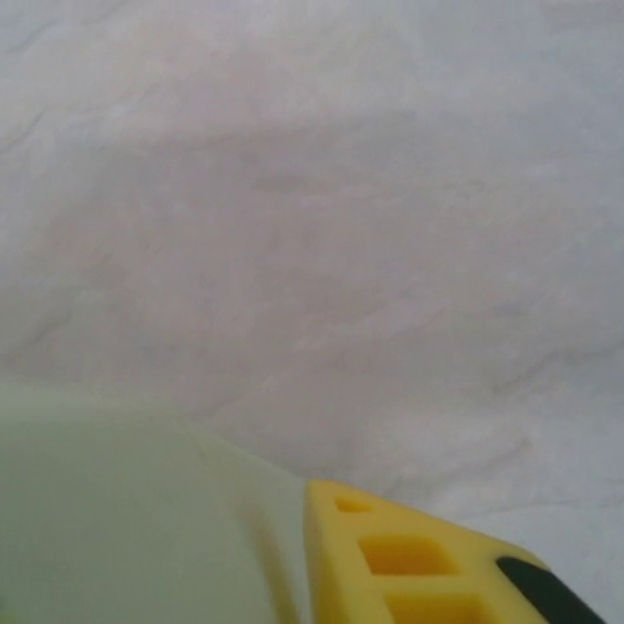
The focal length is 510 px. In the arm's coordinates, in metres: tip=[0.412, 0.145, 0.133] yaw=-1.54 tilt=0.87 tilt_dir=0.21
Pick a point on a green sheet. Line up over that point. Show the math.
Green sheet: at (96, 510)
Spot straight below the gripper: (323, 514)
Gap right in the image ~ -0.095 m
Gap up in the image ~ 0.003 m
Image right, in the arm's axes = (cos(yaw), sin(yaw)) = (cos(-1.54), sin(-1.54)) = (0.031, -1.000)
Image up, in the arm's axes = (-sin(yaw), cos(yaw)) = (1.000, 0.031)
Move = gap right * image right + gap up * image up = -0.095 * (0.031, -1.000) + 0.003 * (1.000, 0.031) = (0.000, 0.095) m
Goal = tip + move = (0.412, 0.145) + (0.000, 0.095) = (0.412, 0.240) m
Distance to move = sqrt(0.000**2 + 0.095**2) = 0.095 m
Already lined up (within 0.02 m)? 0.095 >= 0.02, so no
